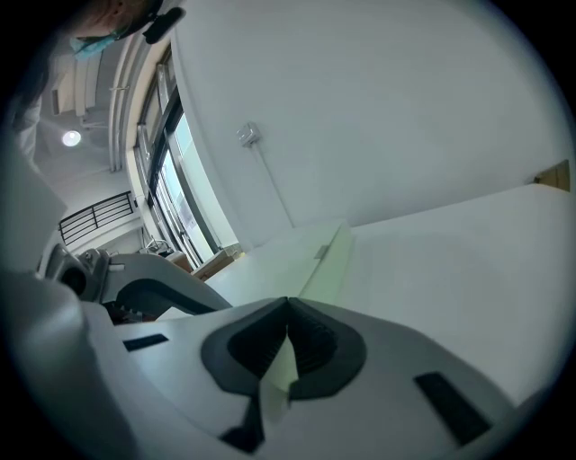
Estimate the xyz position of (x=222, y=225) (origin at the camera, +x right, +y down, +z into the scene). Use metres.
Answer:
(-0.731, -0.054, 1.392)

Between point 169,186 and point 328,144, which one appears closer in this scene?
point 328,144

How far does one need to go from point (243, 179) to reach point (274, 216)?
236mm

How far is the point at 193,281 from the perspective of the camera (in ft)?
0.29

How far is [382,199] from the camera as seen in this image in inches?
15.21

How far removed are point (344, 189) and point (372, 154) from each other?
5.73 inches

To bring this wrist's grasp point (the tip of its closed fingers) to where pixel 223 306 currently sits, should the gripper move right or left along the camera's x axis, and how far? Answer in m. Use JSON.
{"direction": "left", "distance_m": 0.043}

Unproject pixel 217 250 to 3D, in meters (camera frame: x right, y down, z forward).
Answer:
(-0.896, 0.241, 1.557)

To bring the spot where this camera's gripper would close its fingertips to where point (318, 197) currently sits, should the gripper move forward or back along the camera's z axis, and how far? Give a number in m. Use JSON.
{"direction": "forward", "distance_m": 0.380}

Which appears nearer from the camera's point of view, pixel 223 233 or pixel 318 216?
pixel 318 216

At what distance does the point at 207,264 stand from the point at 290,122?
80.9cm

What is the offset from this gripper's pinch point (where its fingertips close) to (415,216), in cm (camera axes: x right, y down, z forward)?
(32.1, -9.0, 15.9)

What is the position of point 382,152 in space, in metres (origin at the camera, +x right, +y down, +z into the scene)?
(0.284, -0.242, 0.335)

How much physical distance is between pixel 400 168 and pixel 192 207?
6.158 ft

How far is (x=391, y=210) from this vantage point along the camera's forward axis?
38.3 centimetres

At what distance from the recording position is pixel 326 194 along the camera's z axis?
0.47 m

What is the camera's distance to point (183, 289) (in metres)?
0.08

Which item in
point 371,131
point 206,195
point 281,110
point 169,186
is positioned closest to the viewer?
point 371,131

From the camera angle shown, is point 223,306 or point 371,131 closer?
point 223,306

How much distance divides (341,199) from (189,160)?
1.74 metres

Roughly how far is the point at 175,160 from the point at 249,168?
1.59 metres

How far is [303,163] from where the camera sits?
46.1 centimetres

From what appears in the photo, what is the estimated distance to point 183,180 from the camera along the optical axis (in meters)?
1.36

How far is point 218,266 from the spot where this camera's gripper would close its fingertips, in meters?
0.76

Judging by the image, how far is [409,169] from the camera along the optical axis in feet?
1.03

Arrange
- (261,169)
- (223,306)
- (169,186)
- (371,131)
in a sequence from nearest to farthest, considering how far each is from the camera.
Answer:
(223,306)
(371,131)
(261,169)
(169,186)

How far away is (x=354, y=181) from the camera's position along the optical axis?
0.41 m
